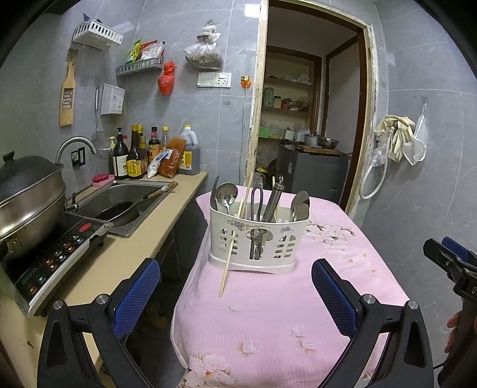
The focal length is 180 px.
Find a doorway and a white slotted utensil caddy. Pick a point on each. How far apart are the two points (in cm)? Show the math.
Doorway: at (337, 105), depth ~ 145.9 cm
White slotted utensil caddy: at (277, 259), depth ~ 34.9 cm
Offset in the image plane ~ 149.9 cm
Depth offset = 145.9 - 34.9 = 111.0 cm
Total distance = sqrt(offset in the image plane**2 + depth offset**2) = sqrt(149.9**2 + 111.0**2) = 186.5 cm
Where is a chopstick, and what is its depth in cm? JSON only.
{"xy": [244, 200], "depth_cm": 36.9}
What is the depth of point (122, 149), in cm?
74.1
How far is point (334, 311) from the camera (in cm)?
7.1
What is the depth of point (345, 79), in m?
1.182
